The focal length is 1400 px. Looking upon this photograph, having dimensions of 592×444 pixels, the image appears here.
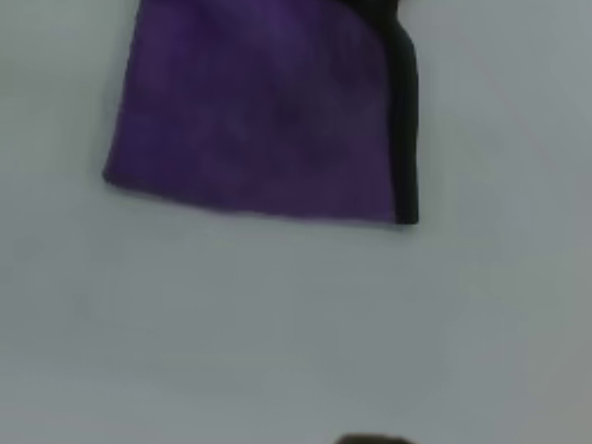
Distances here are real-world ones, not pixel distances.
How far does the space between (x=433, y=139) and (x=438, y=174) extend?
0.051 ft

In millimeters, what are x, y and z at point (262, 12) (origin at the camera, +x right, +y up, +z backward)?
(-13, 83, -557)

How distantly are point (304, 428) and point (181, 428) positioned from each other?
42 millimetres

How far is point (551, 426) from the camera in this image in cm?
50.6

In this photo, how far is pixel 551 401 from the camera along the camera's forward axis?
1.676ft

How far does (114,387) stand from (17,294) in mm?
50

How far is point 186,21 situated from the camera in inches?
21.68

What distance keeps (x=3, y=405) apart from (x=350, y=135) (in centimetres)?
16.8

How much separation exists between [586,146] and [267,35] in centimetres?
13.0

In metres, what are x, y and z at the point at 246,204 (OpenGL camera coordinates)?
(-0.019, 0.006, -0.529)

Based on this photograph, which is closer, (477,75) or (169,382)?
(169,382)

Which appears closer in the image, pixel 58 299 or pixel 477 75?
pixel 58 299

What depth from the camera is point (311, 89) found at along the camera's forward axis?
0.551m

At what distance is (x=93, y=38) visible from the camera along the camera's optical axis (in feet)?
1.835

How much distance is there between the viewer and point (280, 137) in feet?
1.780

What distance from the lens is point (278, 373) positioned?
504mm

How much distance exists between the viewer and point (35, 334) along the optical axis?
499mm

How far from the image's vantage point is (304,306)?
516mm

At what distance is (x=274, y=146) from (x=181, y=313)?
77 mm

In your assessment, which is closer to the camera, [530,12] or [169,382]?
[169,382]

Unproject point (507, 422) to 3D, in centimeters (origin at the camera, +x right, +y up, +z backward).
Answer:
(7.3, -6.9, -50.5)
